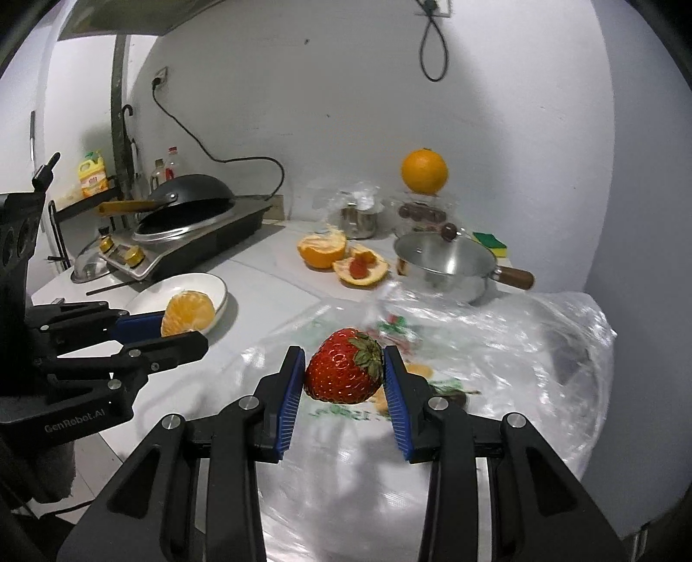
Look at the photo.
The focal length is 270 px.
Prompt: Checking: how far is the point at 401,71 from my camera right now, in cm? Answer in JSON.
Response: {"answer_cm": 47.3}

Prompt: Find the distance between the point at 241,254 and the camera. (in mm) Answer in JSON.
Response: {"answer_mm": 556}

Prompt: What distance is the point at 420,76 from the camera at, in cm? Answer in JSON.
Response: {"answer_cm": 46.5}

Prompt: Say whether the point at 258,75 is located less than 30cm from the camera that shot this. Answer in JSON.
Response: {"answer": false}

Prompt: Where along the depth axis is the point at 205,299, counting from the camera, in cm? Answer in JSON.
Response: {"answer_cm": 13.5}

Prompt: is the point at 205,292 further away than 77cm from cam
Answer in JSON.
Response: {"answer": false}

